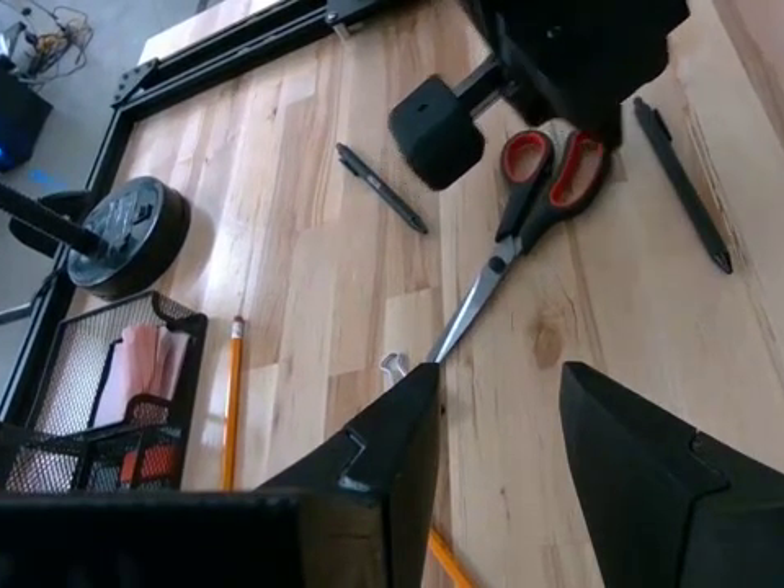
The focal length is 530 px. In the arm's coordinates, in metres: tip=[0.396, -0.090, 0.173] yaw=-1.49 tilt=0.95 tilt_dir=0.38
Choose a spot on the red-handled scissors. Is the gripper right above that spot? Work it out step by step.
Red-handled scissors: at (533, 193)
Where the gripper would land: (634, 519)
Offset right in the picture ≈ -0.030 m
Offset up in the picture ≈ 0.206 m
Picture right, in the arm's axes = (cos(yaw), sin(yaw)) = (cos(-1.49), sin(-1.49)) = (0.081, -0.997)
Picture up, in the arm's axes = (-sin(yaw), cos(yaw)) = (0.997, 0.081)
Move = offset right × picture right + offset up × picture up = -0.030 × (0.081, -0.997) + 0.206 × (0.997, 0.081) = (0.203, 0.047) m
New position = tip + move = (0.396, -0.090) + (0.203, 0.047) = (0.599, -0.043) m
Length of the move = √(0.203² + 0.047²) = 0.208 m
Lined up (within 0.02 m)? 0.208 ≥ 0.02, so no
